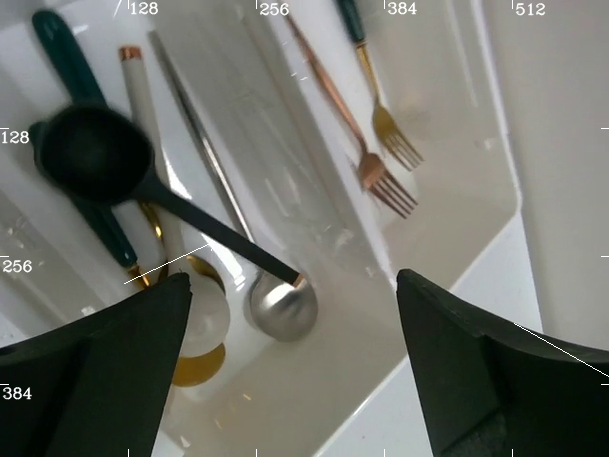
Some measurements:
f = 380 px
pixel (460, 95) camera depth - 26.5 cm
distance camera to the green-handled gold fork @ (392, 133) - 31.6 cm
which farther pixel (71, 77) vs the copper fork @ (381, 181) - the copper fork @ (381, 181)
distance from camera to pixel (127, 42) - 20.1 cm
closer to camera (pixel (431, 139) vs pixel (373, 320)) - pixel (373, 320)
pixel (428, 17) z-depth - 24.6 cm
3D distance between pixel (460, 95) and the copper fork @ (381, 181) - 8.8 cm
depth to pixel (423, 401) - 11.6 cm
